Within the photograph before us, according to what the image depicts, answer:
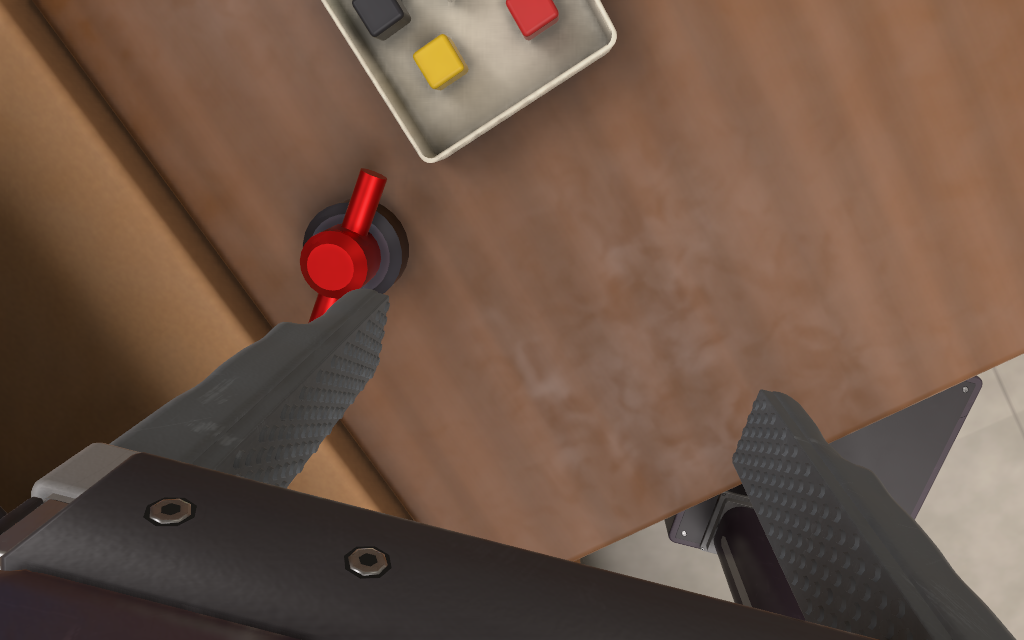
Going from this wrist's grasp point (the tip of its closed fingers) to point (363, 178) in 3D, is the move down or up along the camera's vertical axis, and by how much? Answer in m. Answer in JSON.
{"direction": "up", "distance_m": 0.106}

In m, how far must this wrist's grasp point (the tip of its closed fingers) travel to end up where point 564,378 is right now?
0.305

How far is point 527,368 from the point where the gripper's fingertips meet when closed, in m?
0.304

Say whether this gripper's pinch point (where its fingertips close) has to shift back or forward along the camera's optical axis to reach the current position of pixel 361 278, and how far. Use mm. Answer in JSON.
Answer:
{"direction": "forward", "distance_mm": 227}

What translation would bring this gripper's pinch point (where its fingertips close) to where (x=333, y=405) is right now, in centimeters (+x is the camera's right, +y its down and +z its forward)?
(-5.6, 0.3, -3.5)

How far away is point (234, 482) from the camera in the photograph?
7.3 centimetres

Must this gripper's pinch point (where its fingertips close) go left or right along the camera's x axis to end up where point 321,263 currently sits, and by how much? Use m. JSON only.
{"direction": "left", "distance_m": 0.134}

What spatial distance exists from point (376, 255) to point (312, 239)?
4.3 centimetres

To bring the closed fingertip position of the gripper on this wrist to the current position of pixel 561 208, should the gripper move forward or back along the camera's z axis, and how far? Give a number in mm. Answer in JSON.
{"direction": "forward", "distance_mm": 266}

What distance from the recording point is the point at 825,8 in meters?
0.401

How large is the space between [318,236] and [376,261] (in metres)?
0.042

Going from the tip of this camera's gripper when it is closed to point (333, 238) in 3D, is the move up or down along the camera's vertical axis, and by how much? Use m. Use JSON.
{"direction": "up", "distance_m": 0.068}

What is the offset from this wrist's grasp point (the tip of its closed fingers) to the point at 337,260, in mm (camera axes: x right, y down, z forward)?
(-123, -54, 220)

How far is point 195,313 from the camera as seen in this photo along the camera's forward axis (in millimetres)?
462

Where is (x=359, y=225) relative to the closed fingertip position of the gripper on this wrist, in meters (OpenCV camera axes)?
(-0.113, -0.078, 0.233)

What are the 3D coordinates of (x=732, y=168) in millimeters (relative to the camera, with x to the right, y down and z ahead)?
(147, -101, 434)

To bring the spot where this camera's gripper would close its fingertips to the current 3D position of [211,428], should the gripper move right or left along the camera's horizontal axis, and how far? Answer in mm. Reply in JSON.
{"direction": "left", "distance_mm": 61}

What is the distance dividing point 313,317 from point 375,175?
10.6cm

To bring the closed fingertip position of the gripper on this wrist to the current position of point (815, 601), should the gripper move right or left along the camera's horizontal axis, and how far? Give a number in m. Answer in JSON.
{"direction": "right", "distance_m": 0.044}

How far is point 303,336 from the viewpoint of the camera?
139mm
